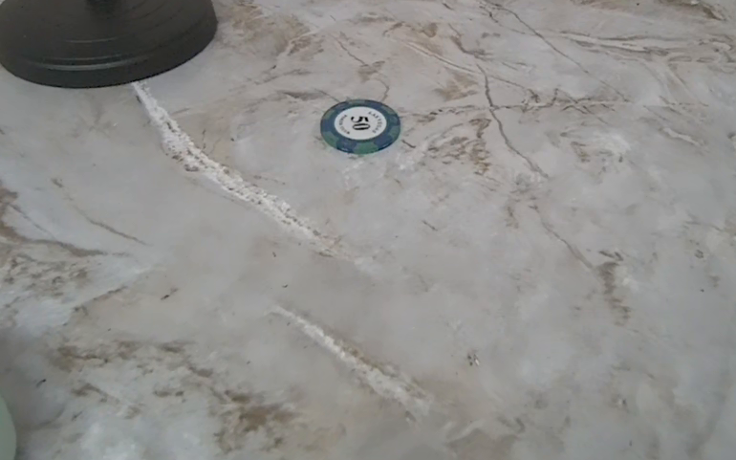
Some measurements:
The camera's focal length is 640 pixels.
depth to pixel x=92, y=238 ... 0.279 meters
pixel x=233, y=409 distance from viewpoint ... 0.224 meters
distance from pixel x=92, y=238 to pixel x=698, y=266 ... 0.250 meters
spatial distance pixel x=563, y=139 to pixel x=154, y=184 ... 0.197 meters
